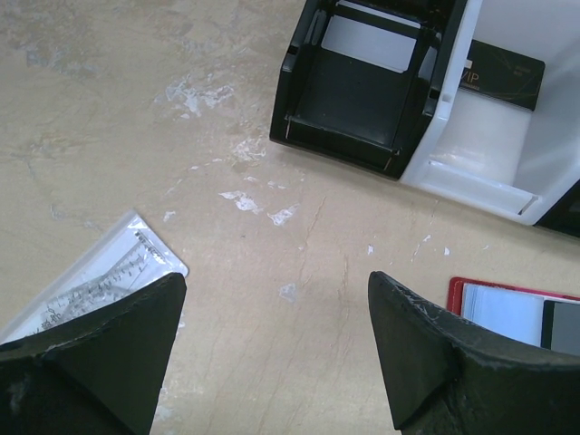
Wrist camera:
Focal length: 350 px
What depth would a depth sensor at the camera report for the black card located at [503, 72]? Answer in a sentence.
It's roughly 34.2 cm from the lens.

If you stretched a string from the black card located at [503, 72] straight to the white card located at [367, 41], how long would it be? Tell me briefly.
Looks like 13.7 cm.

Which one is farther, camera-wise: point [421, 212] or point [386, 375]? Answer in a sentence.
Point [421, 212] is the farther one.

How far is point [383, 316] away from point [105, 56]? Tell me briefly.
roughly 37.7 cm

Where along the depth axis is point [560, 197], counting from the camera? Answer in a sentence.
The camera is 27.6 cm from point [560, 197].

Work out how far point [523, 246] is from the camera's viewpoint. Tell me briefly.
Close to 32.7 cm.

